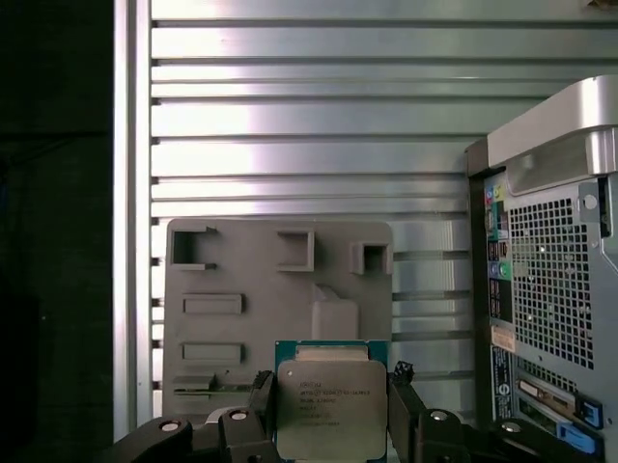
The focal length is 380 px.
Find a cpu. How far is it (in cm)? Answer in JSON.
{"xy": [331, 412], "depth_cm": 14.7}
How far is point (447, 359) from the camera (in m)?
0.378
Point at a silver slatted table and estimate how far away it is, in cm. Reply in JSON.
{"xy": [290, 95], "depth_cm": 38.3}
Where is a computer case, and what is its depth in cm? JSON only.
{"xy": [550, 288], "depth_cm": 27.8}
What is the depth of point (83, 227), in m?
1.203
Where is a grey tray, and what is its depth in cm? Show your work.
Position in the image: (251, 280)
Opposite edges: (163, 317), (391, 322)
Span in the image = √((391 - 163)² + (322 - 317)²) = 228 px
True span ≈ 21.9 cm
Depth = focal length × true span / span in the image = 380 × 21.9 / 228 = 36.5 cm
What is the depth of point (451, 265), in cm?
38.1
